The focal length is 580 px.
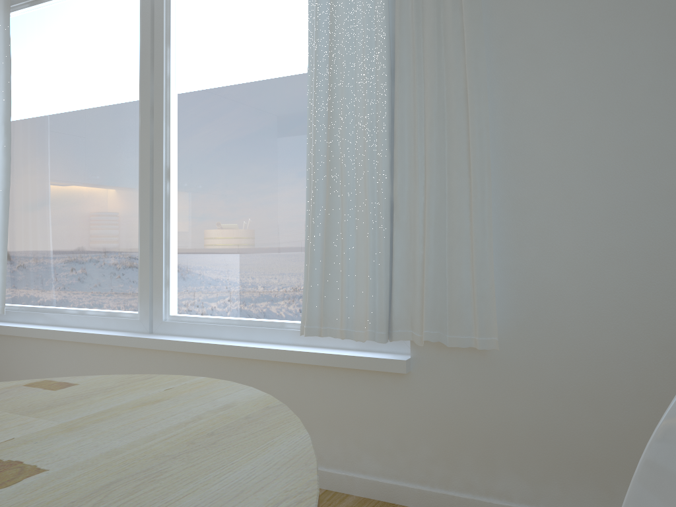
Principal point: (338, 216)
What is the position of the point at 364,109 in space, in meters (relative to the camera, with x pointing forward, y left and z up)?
(2.19, -0.10, 0.40)

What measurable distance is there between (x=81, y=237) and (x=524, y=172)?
7.68 ft

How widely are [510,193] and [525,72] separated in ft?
1.38

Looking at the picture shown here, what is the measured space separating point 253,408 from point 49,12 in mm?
3242

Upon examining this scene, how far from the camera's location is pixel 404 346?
7.44 feet

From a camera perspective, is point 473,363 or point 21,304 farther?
point 21,304

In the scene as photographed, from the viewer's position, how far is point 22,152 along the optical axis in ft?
11.2

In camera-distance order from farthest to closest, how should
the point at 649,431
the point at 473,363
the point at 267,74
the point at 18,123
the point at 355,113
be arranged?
the point at 18,123 > the point at 267,74 > the point at 355,113 > the point at 473,363 > the point at 649,431

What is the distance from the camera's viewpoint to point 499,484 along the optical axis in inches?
79.8

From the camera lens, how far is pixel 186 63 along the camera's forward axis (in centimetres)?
286

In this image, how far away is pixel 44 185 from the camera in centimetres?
331

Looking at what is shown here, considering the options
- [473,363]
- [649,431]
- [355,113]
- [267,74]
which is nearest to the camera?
[649,431]

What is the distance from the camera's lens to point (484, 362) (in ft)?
6.78

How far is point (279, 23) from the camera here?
8.61 ft

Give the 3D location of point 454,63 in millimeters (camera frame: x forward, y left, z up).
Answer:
(2088, -416, 549)

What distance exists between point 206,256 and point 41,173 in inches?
50.5

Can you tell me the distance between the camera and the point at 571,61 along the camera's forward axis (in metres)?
1.97

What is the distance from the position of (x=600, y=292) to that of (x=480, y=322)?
15.5 inches

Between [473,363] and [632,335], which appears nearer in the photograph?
[632,335]

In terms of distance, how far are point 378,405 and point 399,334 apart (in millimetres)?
329

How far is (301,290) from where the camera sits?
8.27 ft

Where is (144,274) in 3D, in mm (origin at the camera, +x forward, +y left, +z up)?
(2894, 956, -286)

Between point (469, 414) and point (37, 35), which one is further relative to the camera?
point (37, 35)
